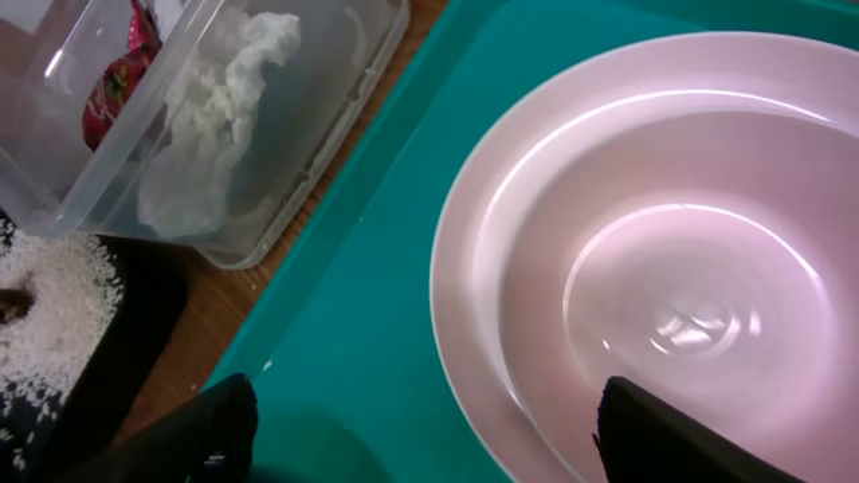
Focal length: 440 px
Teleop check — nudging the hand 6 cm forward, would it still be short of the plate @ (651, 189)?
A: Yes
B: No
A
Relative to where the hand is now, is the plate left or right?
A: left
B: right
B
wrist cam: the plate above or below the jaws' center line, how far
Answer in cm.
1.5 cm up
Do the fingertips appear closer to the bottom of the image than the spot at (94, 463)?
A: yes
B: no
B
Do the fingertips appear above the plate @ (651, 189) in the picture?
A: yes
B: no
B
